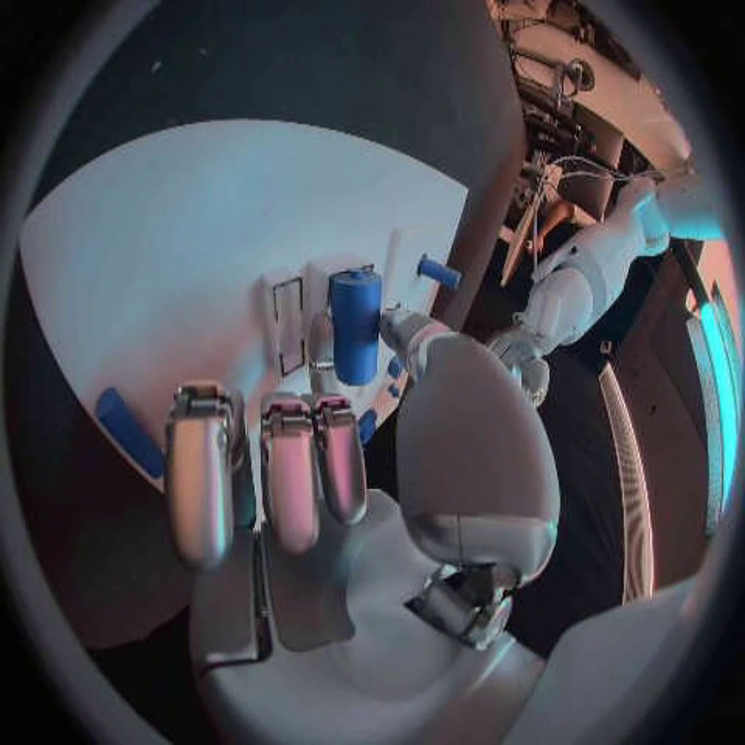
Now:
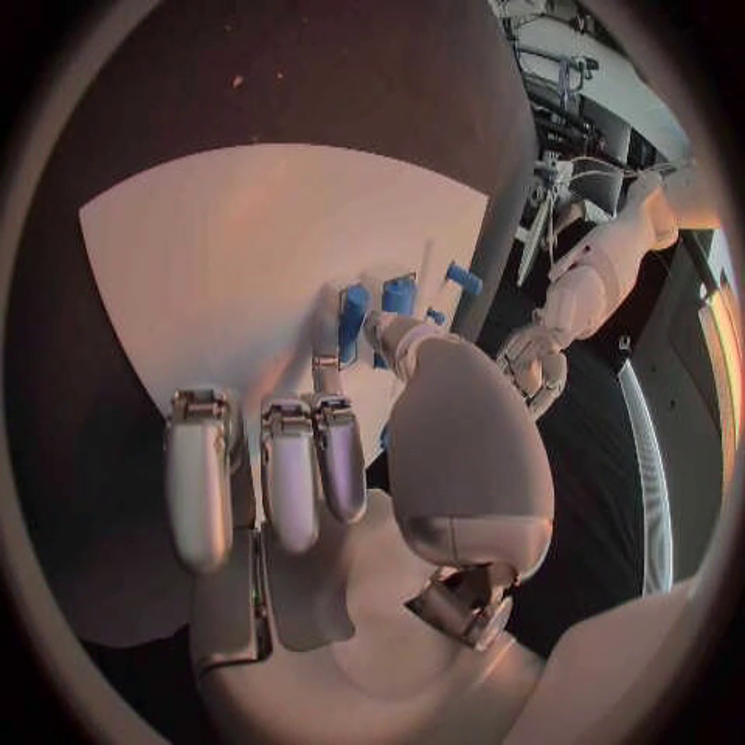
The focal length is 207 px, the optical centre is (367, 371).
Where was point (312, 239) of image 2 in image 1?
[245, 227]
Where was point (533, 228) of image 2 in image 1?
[518, 229]
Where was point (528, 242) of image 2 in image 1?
[513, 243]
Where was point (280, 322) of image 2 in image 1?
[212, 321]
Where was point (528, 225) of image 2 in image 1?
[513, 226]
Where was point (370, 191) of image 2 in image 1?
[318, 171]
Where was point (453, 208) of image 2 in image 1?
[427, 197]
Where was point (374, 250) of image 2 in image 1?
[325, 238]
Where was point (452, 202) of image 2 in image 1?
[425, 190]
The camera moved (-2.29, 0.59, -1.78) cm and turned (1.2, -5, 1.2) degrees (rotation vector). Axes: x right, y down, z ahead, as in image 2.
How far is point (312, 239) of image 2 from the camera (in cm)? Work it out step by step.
Same point in image 1: (245, 227)
Lens distortion: too large to triangulate
Depth ≈ 10.7 cm
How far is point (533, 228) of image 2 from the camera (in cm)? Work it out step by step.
Same point in image 1: (518, 229)
Lens distortion: too large to triangulate
Depth ≈ 101.0 cm
